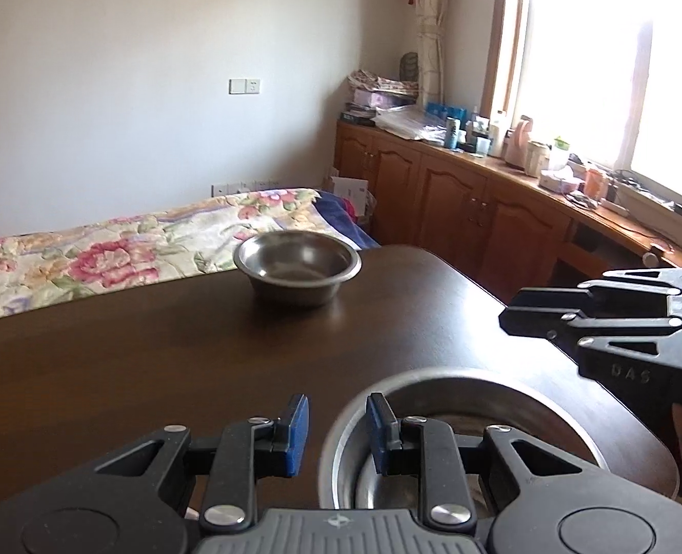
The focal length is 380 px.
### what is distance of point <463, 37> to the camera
169.6 cm

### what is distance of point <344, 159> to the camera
221.4 cm

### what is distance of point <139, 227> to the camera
114.3 cm

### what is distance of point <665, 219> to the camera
104.9 cm

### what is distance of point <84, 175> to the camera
158.6 cm

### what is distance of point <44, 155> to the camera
141.4 cm

